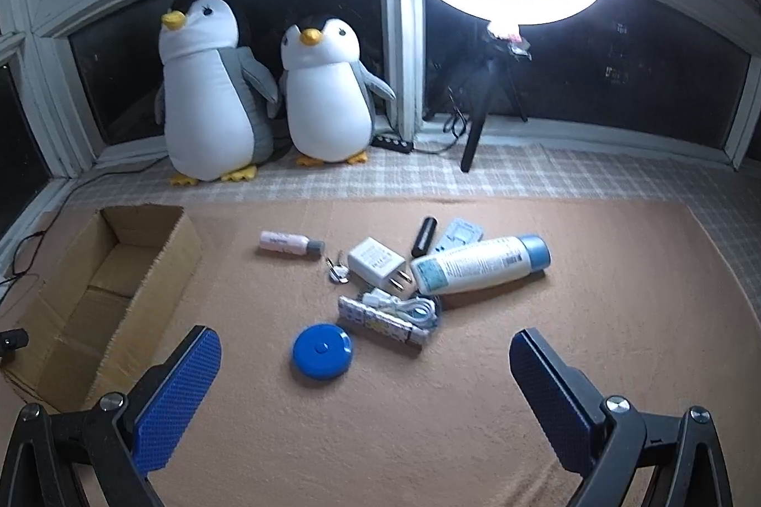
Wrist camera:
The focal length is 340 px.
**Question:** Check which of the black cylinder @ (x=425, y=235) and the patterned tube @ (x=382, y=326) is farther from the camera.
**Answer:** The farther one is the black cylinder.

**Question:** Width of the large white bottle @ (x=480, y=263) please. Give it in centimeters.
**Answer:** roughly 4.4cm

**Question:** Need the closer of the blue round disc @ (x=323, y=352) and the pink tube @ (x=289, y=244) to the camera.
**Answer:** That would be the blue round disc.

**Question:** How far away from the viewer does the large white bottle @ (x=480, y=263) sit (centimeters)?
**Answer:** The large white bottle @ (x=480, y=263) sits about 30.3cm away.

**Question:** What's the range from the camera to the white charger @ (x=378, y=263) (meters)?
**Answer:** Around 0.322m.

